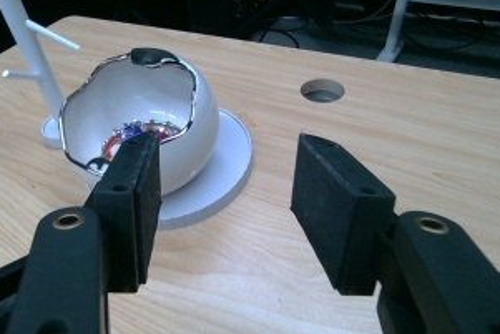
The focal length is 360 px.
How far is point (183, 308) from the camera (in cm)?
26.0
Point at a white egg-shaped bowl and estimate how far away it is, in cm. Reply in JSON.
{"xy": [143, 93], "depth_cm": 36.1}
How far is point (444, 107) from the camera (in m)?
0.376
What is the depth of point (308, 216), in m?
0.096
